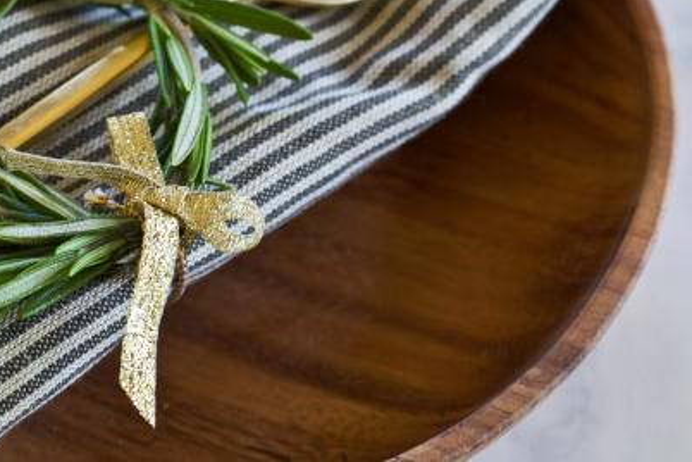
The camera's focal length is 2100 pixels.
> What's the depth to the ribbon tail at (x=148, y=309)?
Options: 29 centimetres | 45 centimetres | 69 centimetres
45 centimetres
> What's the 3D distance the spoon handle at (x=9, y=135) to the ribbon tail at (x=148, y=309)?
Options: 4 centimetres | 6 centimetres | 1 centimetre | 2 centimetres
6 centimetres
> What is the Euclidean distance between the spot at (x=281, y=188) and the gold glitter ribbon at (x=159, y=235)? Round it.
4 centimetres
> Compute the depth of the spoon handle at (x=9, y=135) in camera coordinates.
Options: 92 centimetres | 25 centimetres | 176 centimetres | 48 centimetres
48 centimetres
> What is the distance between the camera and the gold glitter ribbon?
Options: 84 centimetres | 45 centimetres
45 centimetres
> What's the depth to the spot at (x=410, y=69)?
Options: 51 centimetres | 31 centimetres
51 centimetres
